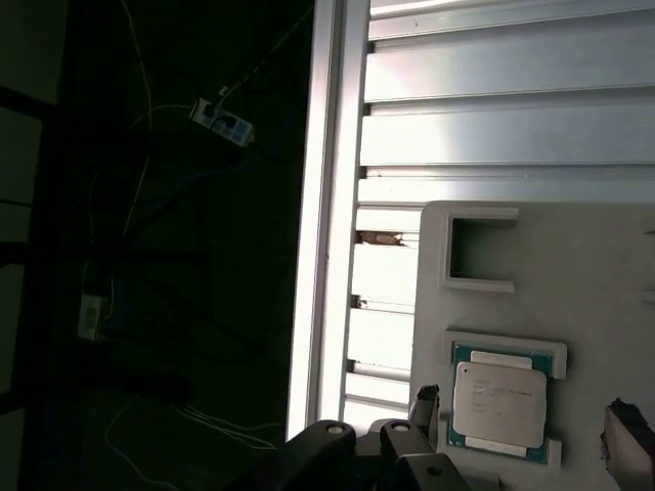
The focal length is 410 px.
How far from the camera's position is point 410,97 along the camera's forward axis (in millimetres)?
214

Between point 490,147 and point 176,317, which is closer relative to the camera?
point 490,147

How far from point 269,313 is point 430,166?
93.4cm

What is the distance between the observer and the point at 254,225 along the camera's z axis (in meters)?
1.107

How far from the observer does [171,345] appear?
3.938ft

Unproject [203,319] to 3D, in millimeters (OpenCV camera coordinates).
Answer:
(-352, 191, 1164)

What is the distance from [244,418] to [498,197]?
1.100 metres

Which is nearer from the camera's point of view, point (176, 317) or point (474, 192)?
point (474, 192)

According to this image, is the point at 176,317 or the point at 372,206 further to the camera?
the point at 176,317

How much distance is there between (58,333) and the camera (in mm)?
1338

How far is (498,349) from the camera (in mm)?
190

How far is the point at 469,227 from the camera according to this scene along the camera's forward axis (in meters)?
0.201

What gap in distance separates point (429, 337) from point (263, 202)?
937mm

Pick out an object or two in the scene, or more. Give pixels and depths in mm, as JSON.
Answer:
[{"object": "cpu", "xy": [497, 404], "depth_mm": 185}]

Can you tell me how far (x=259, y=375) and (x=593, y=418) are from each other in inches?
40.09

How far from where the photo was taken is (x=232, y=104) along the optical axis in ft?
3.691

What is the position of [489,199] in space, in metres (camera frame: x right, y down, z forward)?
(0.085, -0.028, 0.208)

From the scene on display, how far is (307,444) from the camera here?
0.334 feet
